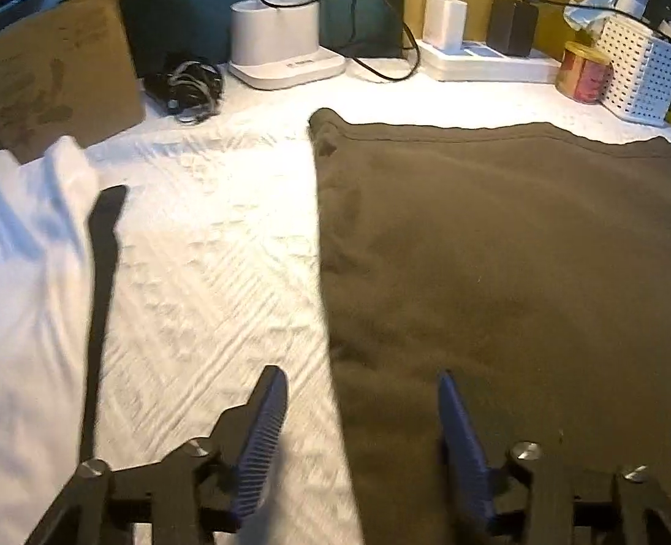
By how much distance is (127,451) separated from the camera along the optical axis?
0.120 metres

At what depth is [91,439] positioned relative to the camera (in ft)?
0.393

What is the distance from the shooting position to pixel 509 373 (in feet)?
0.441

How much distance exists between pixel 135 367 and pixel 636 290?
0.256 meters

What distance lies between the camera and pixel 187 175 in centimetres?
22.5

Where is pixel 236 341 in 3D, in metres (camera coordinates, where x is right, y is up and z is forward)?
(-0.042, -0.029, 0.153)

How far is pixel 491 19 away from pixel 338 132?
27.5cm

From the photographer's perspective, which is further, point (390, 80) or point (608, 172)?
point (390, 80)

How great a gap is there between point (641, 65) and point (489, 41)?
18.1 centimetres

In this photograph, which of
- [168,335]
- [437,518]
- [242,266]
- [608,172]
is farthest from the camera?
[608,172]

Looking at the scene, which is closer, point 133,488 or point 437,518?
point 133,488

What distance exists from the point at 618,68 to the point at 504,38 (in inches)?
5.54

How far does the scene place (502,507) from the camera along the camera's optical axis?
0.059 m

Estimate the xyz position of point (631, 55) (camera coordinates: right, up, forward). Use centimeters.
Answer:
(31.4, 24.2, 26.2)

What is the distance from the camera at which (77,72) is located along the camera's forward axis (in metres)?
0.204

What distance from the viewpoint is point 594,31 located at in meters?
0.298

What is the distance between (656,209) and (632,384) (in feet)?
0.544

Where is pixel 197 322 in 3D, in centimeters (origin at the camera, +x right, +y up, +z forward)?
(-6.1, -2.2, 15.8)

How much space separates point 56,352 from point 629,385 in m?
0.252

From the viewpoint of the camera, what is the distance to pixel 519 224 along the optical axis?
0.189m

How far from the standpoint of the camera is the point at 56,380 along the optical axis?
0.120 meters

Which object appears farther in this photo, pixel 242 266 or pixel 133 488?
pixel 242 266

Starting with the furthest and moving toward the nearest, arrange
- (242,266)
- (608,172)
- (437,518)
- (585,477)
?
(608,172) > (242,266) > (437,518) > (585,477)
